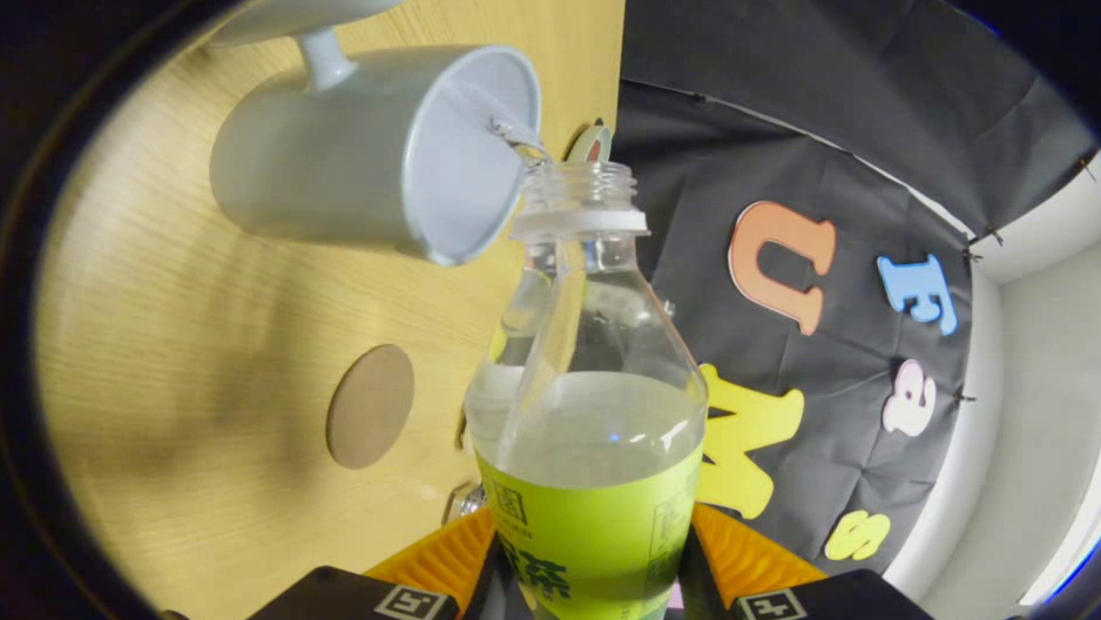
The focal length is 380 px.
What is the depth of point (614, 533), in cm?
8.7
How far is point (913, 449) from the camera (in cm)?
84.4
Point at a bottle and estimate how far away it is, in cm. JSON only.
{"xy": [587, 477], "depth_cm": 8.2}
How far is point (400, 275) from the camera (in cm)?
28.4
